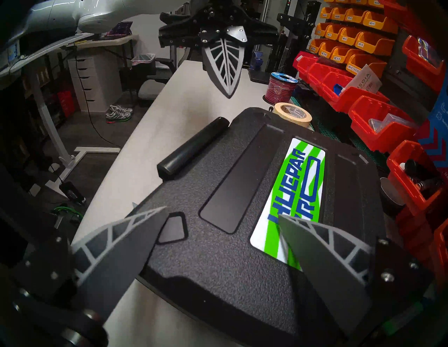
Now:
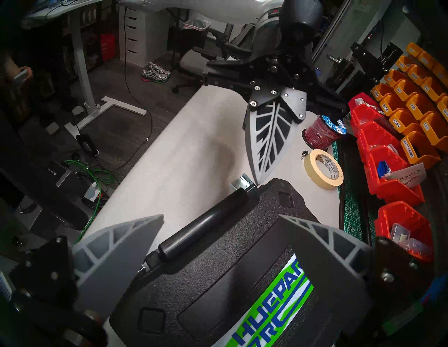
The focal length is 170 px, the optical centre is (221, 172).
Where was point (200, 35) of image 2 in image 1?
[150, 68]
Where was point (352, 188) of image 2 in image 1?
[323, 125]
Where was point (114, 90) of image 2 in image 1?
[84, 140]
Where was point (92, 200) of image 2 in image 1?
hidden
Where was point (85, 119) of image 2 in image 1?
[64, 171]
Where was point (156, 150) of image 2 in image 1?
[139, 133]
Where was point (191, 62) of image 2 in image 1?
[149, 91]
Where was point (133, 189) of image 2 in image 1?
[127, 162]
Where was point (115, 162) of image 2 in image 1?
hidden
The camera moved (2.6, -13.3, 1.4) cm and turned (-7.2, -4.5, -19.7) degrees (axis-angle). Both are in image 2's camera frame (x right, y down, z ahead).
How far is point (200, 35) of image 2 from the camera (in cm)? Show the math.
Match in image 1: (150, 68)
Lens distortion: too large to triangulate
Depth: about 168.6 cm
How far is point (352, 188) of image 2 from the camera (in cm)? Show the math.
Match in image 1: (323, 125)
Lens distortion: too large to triangulate
Depth: about 45.0 cm
